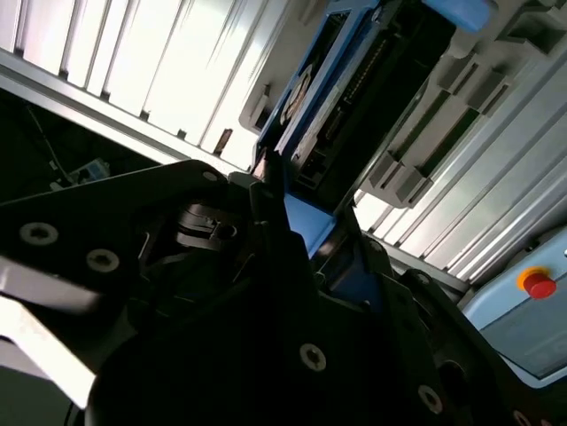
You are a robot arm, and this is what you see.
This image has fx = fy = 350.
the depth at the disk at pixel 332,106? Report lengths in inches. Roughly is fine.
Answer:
5 inches
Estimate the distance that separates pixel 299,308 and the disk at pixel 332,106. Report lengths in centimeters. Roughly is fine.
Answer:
8 centimeters
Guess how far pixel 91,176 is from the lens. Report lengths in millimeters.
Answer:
1222 millimeters
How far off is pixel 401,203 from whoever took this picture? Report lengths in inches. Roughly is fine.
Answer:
15 inches
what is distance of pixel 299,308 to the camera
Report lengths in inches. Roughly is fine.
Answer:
3 inches
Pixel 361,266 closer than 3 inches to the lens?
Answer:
No
